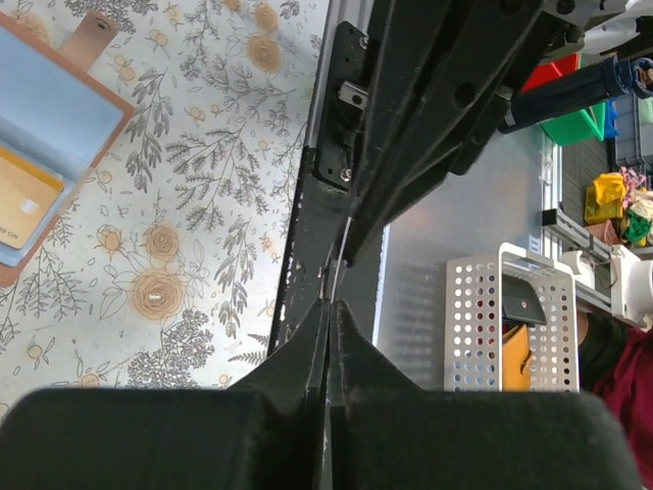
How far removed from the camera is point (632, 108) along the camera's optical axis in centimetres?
329.2

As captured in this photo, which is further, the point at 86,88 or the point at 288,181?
the point at 288,181

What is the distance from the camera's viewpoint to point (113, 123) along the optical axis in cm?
33.1

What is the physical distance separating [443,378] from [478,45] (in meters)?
0.463

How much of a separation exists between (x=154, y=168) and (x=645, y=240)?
337.0 centimetres

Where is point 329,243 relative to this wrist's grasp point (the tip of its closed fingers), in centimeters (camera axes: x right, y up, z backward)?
(0.2, 2.2, -31.2)

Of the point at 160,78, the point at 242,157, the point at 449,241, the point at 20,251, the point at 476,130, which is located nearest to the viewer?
the point at 476,130

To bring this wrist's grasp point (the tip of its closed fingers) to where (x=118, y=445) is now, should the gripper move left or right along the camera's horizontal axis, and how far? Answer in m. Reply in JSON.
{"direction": "left", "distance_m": 0.016}

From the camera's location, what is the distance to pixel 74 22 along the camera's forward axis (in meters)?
0.337

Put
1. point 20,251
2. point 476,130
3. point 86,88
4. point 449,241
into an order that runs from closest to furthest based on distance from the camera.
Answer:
point 476,130, point 20,251, point 86,88, point 449,241

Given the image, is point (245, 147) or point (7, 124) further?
point (245, 147)

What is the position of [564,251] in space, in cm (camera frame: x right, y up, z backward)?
(45.0, -1.3, -81.2)

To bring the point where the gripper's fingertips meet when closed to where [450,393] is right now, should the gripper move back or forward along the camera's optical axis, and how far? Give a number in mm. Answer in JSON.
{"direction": "back", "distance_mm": 116}

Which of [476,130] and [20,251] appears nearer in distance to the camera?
[476,130]

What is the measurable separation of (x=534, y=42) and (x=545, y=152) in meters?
0.721

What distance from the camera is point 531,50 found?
0.178m

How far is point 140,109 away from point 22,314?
177 mm

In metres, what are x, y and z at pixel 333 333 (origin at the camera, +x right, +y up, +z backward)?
(0.002, -0.021, -0.106)

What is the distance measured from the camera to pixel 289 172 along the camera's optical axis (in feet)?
1.456

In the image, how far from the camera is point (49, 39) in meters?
0.325

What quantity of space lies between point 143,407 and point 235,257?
36.8cm

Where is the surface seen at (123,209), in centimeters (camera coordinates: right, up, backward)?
(-15.6, 2.7, -34.2)

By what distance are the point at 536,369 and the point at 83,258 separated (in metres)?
0.593

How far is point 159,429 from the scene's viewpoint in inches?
1.24

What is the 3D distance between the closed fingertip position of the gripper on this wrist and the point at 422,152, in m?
0.071

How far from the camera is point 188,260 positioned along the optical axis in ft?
1.204

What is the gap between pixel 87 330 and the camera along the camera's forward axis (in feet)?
1.033
